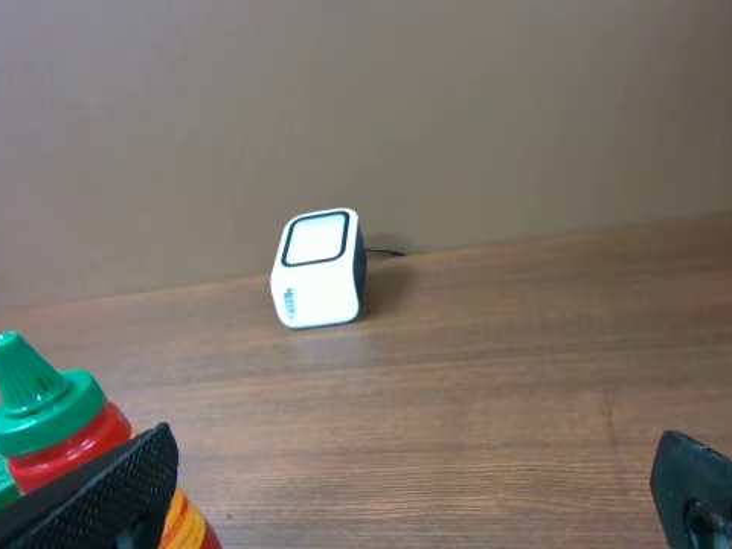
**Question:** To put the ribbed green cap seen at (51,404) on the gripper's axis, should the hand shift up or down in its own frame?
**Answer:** The gripper should go down.

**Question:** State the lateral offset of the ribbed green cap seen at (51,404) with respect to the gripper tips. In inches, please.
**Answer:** Around 5.5 inches left.

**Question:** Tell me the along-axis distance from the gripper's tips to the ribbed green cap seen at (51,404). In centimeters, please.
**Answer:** About 7.7 centimeters along the axis.

